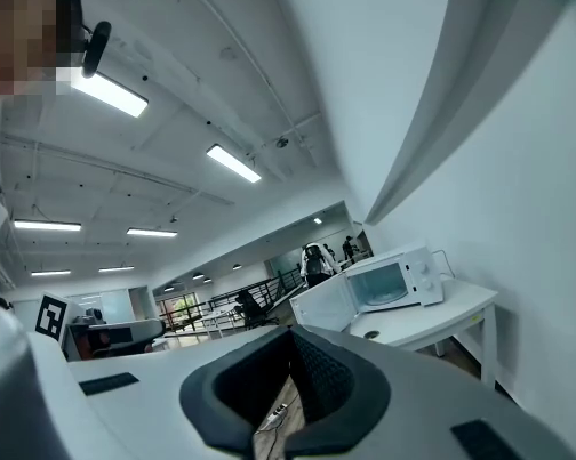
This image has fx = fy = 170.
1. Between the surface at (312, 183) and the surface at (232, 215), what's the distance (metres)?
About 2.15 m
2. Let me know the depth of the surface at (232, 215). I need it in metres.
About 4.35 m
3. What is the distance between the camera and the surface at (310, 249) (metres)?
About 2.72 m
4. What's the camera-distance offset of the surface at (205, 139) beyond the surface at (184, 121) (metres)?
About 0.43 m
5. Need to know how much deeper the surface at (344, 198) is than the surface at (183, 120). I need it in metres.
About 1.65 m
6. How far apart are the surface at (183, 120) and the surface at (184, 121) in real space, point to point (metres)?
About 0.02 m
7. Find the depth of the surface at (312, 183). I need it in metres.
About 3.73 m
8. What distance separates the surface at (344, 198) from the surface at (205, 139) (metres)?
About 2.76 m
